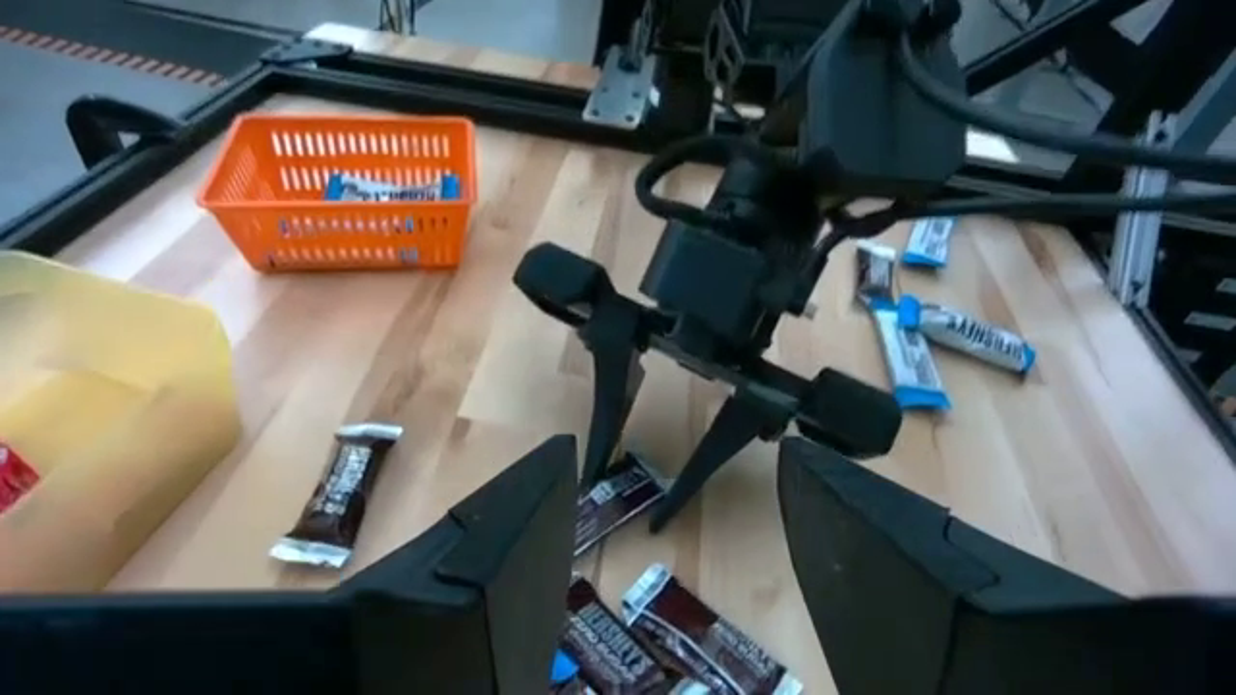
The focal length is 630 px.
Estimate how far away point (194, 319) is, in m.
0.271
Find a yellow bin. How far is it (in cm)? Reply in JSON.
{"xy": [118, 392], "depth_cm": 31.0}
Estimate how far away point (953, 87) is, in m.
0.214
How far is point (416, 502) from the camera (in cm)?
28.9
